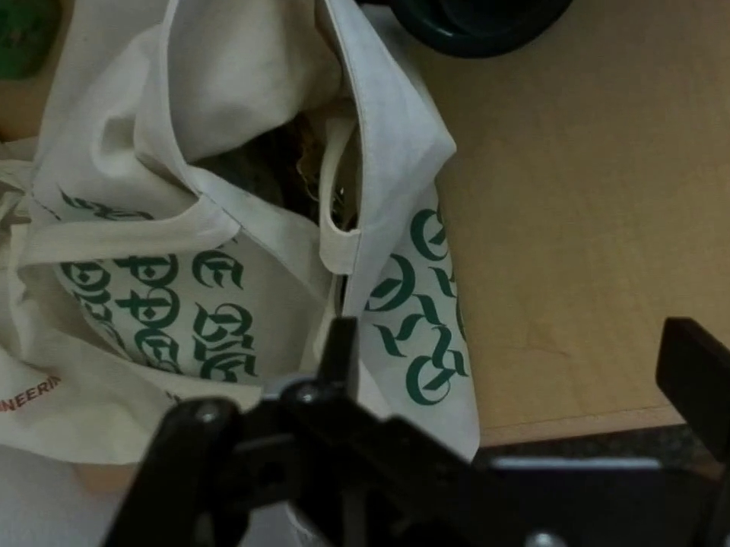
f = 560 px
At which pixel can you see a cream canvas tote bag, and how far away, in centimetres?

(284, 296), 36.9 cm

